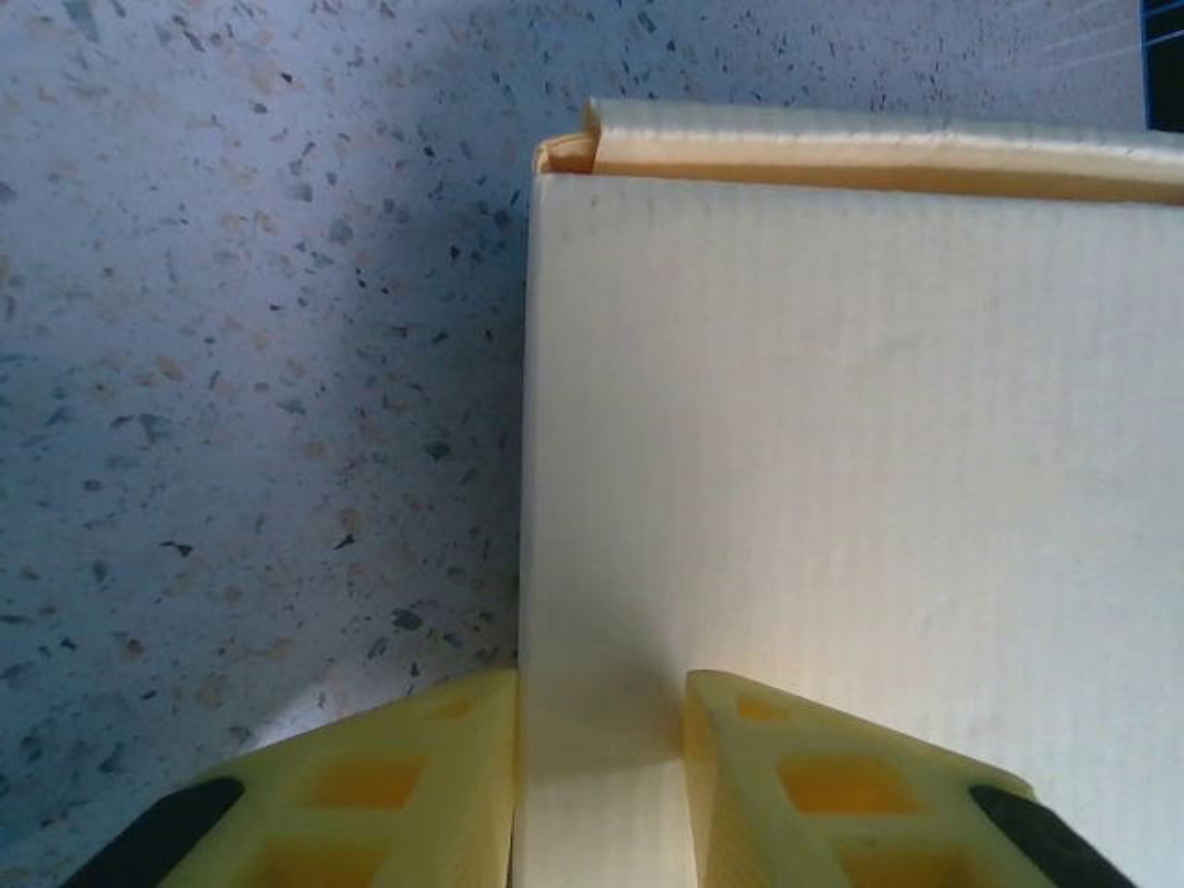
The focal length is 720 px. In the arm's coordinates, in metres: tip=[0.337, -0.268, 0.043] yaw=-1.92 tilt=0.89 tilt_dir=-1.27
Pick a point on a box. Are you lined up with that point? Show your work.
Box: pixel (851, 428)
Where the gripper would land, going straight down: (601, 707)
Error right in the image ≈ 0.027 m
Error up in the image ≈ 0.036 m
Image right, in the arm's axes = (cos(yaw), sin(yaw)) = (cos(-1.92), sin(-1.92)) = (-0.342, -0.940)
Image up, in the arm's axes = (-sin(yaw), cos(yaw)) = (0.940, -0.342)
Move = error right · image right + error up · image up = 0.027 · (-0.342, -0.940) + 0.036 · (0.940, -0.342) = (0.025, -0.038) m
Goal = tip + move = (0.337, -0.268) + (0.025, -0.038) = (0.362, -0.306) m
Distance to move = √(0.025² + (-0.038)²) = 0.045 m
Lined up (within 0.02 m)? 0.045 ≥ 0.02, so no
